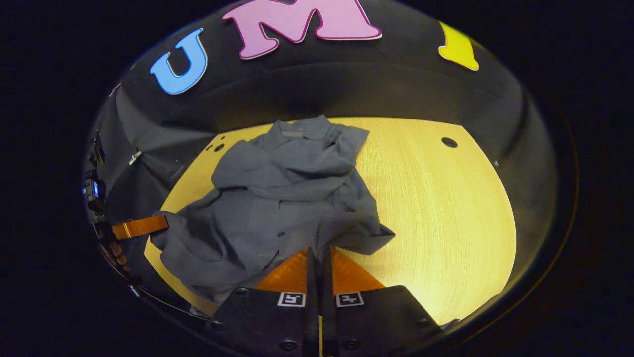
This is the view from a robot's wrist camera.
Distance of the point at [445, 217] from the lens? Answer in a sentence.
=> The point at [445, 217] has a depth from the camera of 229 mm.
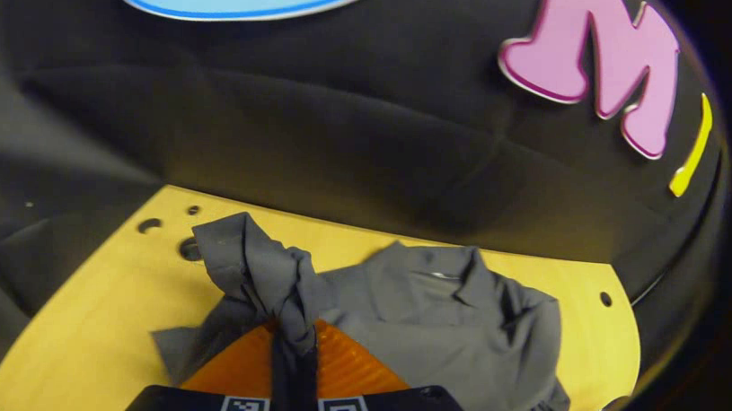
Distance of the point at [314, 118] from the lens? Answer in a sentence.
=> The point at [314, 118] has a depth from the camera of 288 mm.
